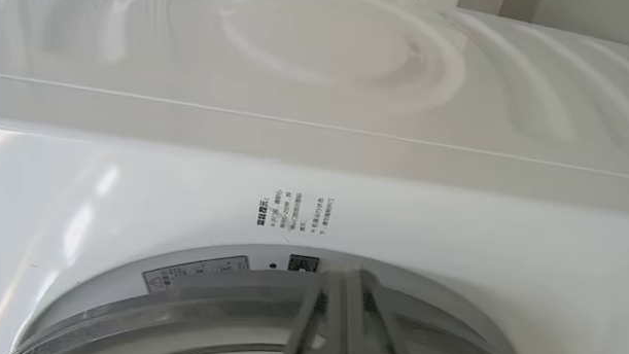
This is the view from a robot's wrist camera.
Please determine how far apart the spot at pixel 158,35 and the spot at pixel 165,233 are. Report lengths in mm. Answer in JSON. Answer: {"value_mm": 167}
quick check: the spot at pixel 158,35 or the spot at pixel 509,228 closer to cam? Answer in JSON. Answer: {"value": "spot at pixel 509,228"}
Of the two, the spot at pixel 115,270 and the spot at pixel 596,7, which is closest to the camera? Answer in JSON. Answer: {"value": "spot at pixel 115,270"}
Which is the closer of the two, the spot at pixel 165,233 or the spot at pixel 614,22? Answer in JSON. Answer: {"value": "spot at pixel 165,233"}
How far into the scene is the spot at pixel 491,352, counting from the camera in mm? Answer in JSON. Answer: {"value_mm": 315}
